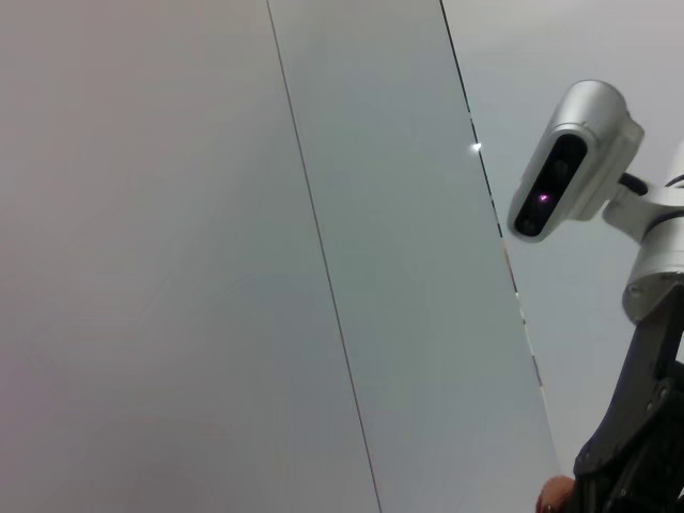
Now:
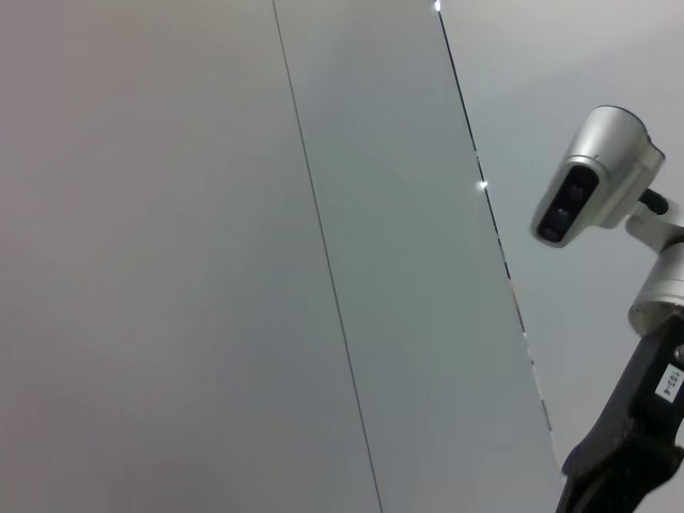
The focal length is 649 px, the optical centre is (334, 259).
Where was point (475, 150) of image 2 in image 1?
[468, 111]
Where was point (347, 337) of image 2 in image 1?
[338, 302]
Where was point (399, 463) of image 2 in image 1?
[391, 429]
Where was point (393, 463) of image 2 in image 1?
[386, 429]
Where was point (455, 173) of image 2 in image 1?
[449, 136]
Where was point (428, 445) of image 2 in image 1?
[421, 410]
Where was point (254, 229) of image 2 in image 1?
[241, 191]
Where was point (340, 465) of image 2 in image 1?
[332, 431]
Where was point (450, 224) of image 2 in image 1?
[443, 188]
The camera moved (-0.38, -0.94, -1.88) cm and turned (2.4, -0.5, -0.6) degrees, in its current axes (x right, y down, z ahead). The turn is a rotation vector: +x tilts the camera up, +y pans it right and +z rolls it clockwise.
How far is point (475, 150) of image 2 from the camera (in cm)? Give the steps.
Match in image 1: (468, 111)
Lens distortion: small
Corrected for the turn = (468, 111) rotated by (-2.4, 0.5, 0.6) degrees = (474, 141)
Shift in y = 141 - 150 = -9 px, too small to triangulate
Depth ≈ 104.6 cm
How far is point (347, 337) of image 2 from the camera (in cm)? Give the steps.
Match in image 1: (338, 302)
Lens distortion: small
Corrected for the turn = (338, 302) rotated by (-2.4, 0.5, 0.6) degrees = (343, 329)
Shift in y = 329 - 337 = -8 px, too small to triangulate
Depth ≈ 67.3 cm
